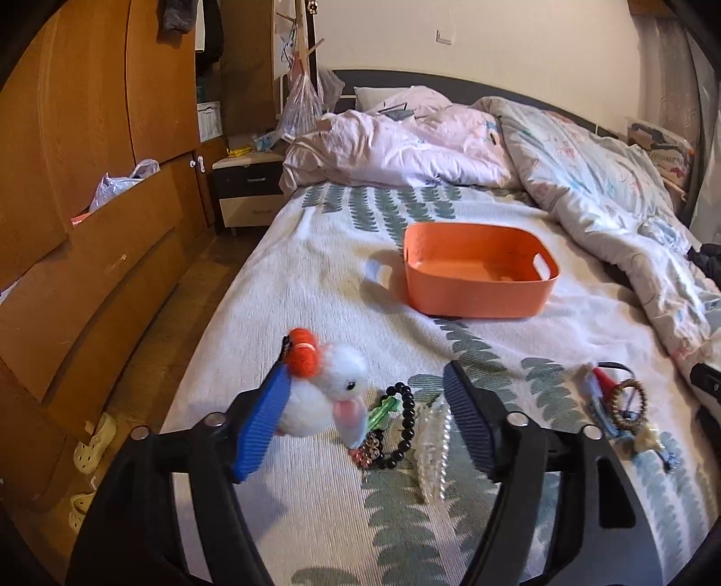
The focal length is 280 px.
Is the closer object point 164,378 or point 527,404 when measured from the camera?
point 527,404

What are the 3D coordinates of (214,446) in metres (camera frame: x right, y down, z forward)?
(-0.040, 0.042, 0.060)

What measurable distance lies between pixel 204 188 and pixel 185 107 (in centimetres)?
46.4

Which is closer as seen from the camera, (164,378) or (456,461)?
(456,461)

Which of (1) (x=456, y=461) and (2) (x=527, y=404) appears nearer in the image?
(1) (x=456, y=461)

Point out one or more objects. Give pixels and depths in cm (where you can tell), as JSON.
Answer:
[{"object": "orange basket", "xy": [480, 275]}, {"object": "bedside table", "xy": [248, 189], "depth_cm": 123.4}, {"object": "pearl hair clip", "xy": [433, 451], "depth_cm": 18.5}, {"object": "orange pompom", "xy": [303, 354], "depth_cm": 12.1}, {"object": "black bead bracelet", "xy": [407, 423]}, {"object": "green clip", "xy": [383, 413], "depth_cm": 21.6}]

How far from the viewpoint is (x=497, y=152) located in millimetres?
768

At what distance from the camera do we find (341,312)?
32.6 centimetres

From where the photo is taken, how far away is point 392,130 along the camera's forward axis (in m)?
0.675

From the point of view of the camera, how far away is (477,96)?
3.742ft

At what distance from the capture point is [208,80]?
1.075 m

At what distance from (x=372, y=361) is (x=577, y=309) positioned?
31.3cm

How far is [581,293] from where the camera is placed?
345 mm

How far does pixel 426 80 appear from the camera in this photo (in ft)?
3.685

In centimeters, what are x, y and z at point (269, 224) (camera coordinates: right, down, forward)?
(-48.1, -35.9, 136.1)

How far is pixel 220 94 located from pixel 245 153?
461mm

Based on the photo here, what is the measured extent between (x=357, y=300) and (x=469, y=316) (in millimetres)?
139

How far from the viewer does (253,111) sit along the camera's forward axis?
4.033ft
